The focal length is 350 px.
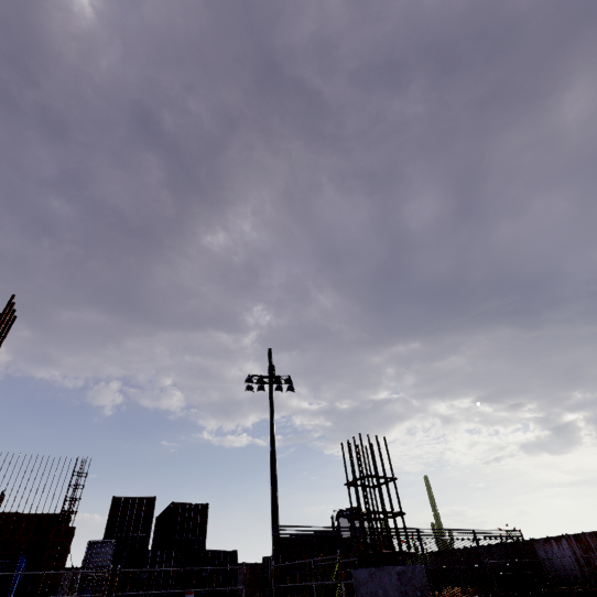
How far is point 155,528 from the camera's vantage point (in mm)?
25318

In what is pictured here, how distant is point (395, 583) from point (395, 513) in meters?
0.71

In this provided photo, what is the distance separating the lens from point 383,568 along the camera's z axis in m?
4.06

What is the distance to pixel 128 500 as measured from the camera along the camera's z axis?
2025 centimetres

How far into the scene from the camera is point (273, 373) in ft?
63.6

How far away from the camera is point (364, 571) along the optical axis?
14.1ft

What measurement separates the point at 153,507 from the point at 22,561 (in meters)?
9.87

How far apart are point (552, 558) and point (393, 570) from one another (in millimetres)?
22703

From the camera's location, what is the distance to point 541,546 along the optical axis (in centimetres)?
2201

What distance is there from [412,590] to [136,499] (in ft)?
70.3

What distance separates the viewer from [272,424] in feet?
58.9

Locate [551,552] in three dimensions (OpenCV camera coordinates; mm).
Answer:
(14409, 14678, 21558)

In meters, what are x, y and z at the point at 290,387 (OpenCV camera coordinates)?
(-0.56, 5.05, 19.88)

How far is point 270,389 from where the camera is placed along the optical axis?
19.1 metres

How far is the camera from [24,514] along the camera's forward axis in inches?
550

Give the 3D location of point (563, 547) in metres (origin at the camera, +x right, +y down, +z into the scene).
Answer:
(14.78, 14.11, 21.13)
